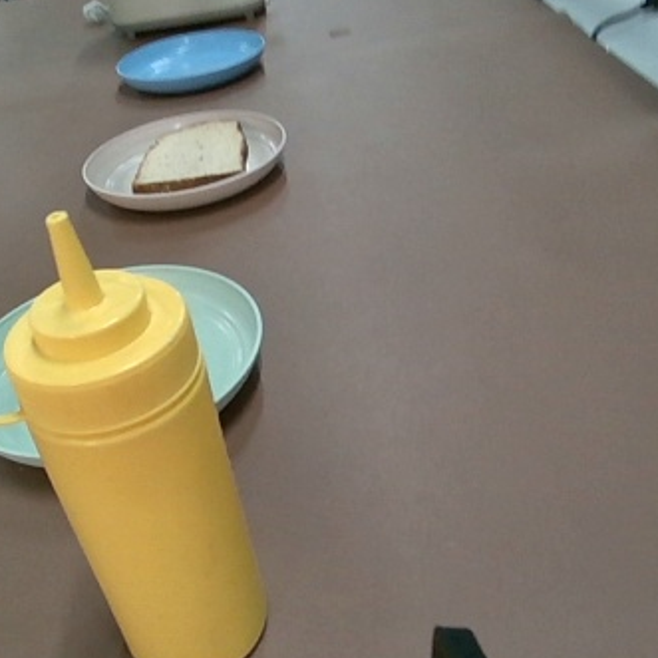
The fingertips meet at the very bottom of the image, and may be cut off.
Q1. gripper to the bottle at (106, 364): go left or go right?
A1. Easy: left.

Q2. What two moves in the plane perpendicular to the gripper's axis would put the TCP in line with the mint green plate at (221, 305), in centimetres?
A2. Go 1.4 centimetres left and 5.7 centimetres up.

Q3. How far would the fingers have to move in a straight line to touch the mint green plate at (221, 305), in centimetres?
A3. Distance is 37.8 centimetres.

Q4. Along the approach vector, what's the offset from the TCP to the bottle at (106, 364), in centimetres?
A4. 6.6 centimetres.

